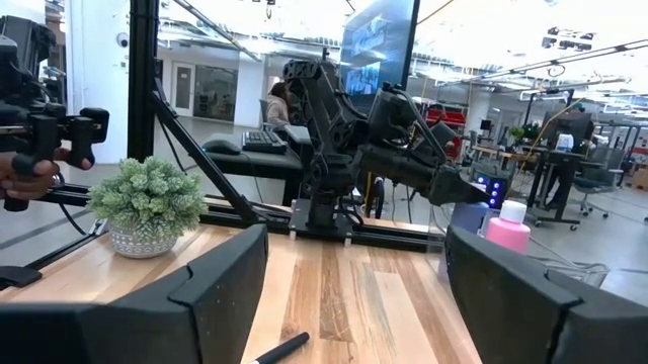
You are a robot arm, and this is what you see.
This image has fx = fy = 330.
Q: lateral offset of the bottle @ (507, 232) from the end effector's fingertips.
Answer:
21.9 cm to the right
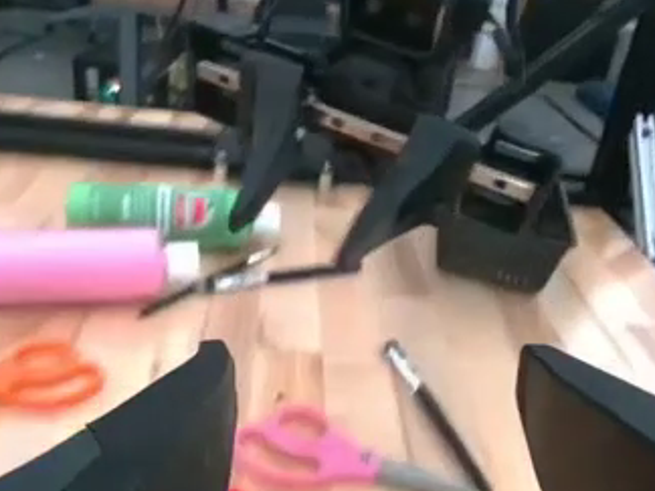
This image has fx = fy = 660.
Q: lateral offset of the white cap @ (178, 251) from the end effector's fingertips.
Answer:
11.7 cm to the left
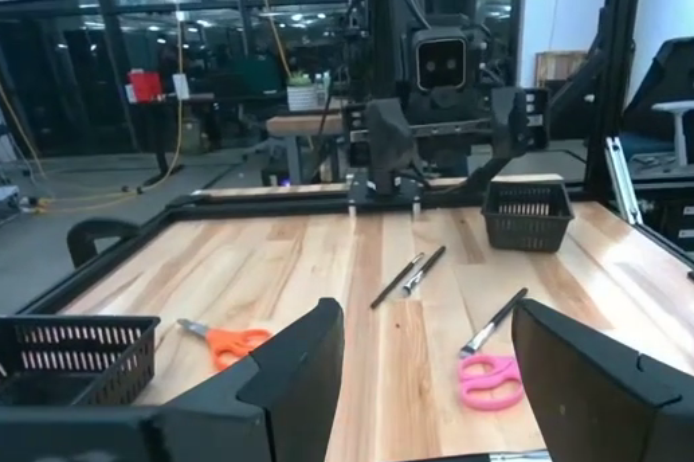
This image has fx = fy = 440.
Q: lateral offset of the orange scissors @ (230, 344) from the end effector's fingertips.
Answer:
16.4 cm to the left
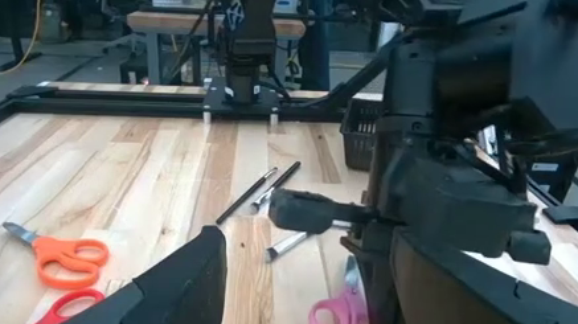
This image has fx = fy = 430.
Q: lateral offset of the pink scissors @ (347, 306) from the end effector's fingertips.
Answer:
3.9 cm to the right
